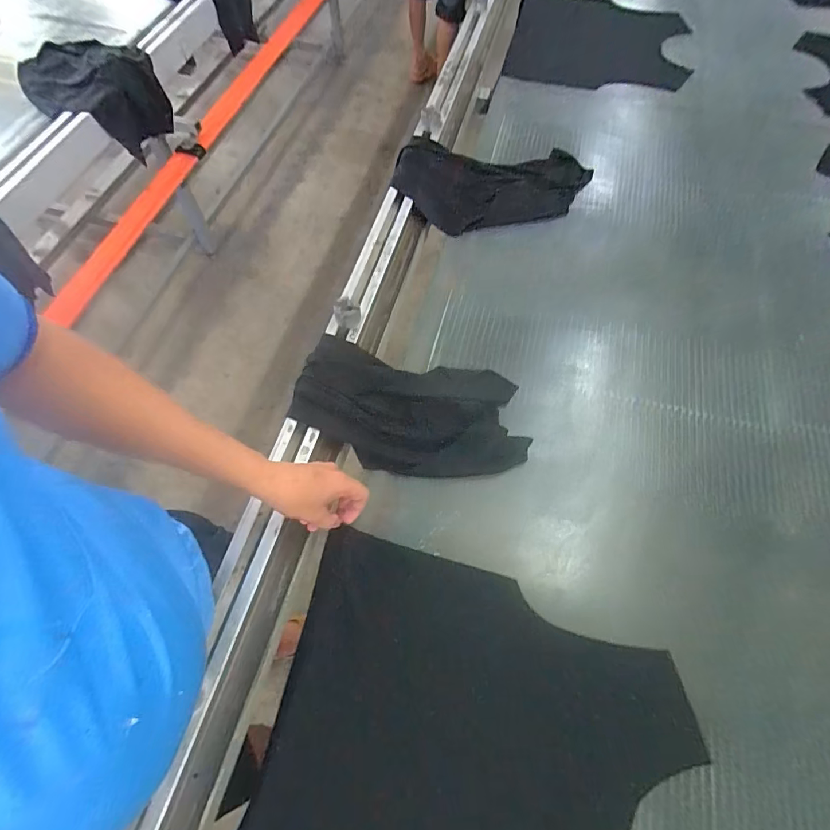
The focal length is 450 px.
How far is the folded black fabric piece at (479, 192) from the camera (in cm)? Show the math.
Endpoints: (395, 165), (589, 183)
True span: about 36.4 cm
Span in pixels = sqrt((589 - 395)^2 + (183 - 165)^2) = 195 px
Distance from the camera = focal length * true span / span in pixels = 450 * 36.4 / 195 = 84.0 cm
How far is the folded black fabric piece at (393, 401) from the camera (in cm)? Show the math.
Endpoints: (293, 389), (532, 443)
True span: about 33.9 cm
Span in pixels = sqrt((532 - 293)^2 + (443 - 389)^2) = 245 px
Distance from the camera = focal length * true span / span in pixels = 450 * 33.9 / 245 = 62.3 cm
